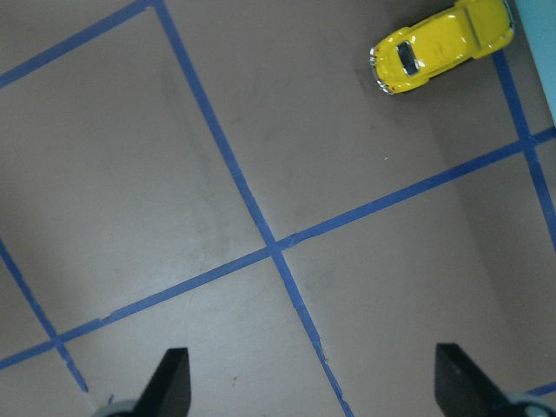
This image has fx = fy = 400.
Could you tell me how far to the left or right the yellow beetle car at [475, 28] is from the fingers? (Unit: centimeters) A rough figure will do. My estimate is 13 centimeters right.
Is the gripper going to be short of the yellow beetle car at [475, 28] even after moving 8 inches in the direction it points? No
